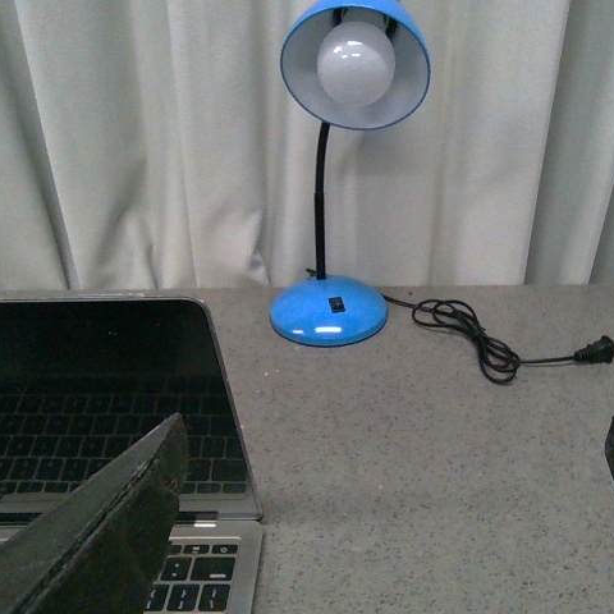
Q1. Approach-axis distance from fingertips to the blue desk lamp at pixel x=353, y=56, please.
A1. About 33.6 cm, forward only.

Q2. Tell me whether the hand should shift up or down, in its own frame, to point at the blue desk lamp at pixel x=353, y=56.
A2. The gripper should go up.

